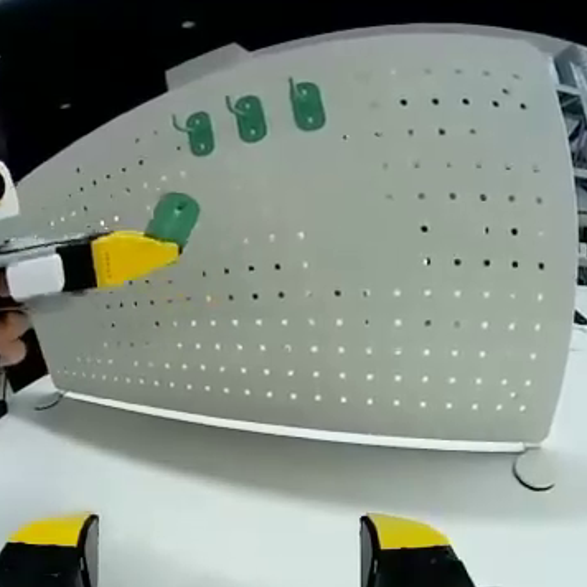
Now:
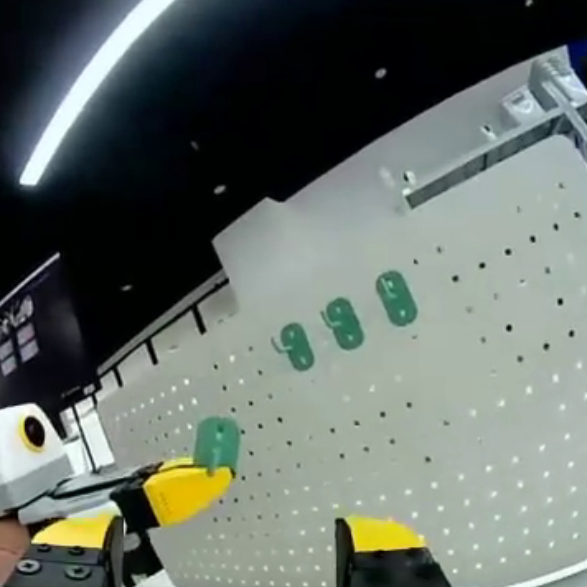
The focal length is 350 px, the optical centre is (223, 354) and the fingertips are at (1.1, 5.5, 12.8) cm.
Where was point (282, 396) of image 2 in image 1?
[175, 180]
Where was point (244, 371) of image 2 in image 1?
[145, 153]
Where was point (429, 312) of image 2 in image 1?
[337, 126]
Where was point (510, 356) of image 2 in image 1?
[412, 191]
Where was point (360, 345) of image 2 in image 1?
[260, 139]
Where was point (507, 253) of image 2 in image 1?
[433, 101]
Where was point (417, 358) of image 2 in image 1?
[315, 164]
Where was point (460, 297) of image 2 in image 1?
[373, 122]
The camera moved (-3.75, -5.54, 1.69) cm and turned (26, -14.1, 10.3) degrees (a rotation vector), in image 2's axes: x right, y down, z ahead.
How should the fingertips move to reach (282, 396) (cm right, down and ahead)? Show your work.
Match in image 1: (175, 180)
Lens distortion: too large to triangulate
Estimated depth ≈ 33.8 cm
Right of the camera = (x - centre x) * depth / focal length = (282 - 223) * 33.8 / 350 = 5.7 cm
Down from the camera = (y - centre y) * depth / focal length = (396 - 354) * 33.8 / 350 = 4.1 cm
From the fingertips = (right, down, depth) - fingertips = (5.7, 4.1, 33.8) - (1.1, 5.5, 12.8) = (4.6, -1.4, 21.0) cm
Between the fingers? no
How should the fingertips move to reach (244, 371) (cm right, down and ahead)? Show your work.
Match in image 1: (145, 153)
Lens distortion: too large to triangulate
Estimated depth ≈ 36.3 cm
Right of the camera = (x - centre x) * depth / focal length = (244 - 223) * 36.3 / 350 = 2.2 cm
Down from the camera = (y - centre y) * depth / focal length = (371 - 354) * 36.3 / 350 = 1.8 cm
From the fingertips = (right, down, depth) - fingertips = (2.2, 1.8, 36.3) - (1.1, 5.5, 12.8) = (1.1, -3.7, 23.5) cm
Between the fingers? no
